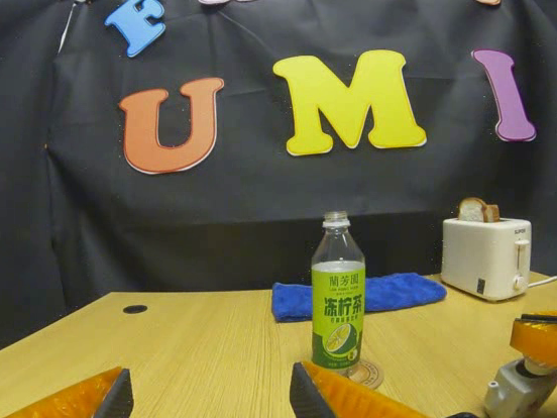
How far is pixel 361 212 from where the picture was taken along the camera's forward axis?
670 mm

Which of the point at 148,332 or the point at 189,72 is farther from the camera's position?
the point at 189,72

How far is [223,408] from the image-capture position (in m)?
0.250

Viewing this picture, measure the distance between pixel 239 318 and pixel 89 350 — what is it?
256 millimetres

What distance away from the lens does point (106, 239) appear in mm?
739

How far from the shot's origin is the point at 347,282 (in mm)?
303

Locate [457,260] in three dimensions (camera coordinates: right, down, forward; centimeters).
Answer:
(36.8, 10.4, 57.4)

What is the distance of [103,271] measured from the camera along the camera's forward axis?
736 millimetres

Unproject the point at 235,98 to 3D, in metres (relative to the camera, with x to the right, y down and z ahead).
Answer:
(-0.093, -0.309, 0.747)

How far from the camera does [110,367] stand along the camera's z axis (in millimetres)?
317

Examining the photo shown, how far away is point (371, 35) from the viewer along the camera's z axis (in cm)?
71.2

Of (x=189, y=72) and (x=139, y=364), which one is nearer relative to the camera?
(x=139, y=364)

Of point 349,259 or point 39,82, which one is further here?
point 39,82

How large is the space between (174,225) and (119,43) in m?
0.708

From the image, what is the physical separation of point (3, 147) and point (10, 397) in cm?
71.8

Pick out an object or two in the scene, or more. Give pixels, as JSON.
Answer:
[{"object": "white teapot", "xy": [520, 392]}]

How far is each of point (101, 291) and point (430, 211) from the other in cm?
84.3

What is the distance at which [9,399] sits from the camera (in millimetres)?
196
